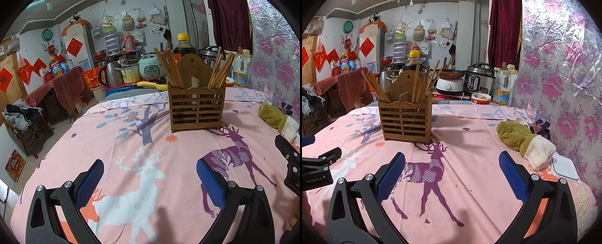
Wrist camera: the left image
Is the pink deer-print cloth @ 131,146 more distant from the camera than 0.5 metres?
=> No
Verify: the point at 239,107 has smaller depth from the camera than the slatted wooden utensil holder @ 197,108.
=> No
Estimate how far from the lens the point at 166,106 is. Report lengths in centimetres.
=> About 43.0 centimetres
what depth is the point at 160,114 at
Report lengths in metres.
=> About 0.374 metres
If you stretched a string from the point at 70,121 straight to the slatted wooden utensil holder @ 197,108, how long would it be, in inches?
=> About 73.5 inches
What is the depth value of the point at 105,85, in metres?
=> About 0.920 metres
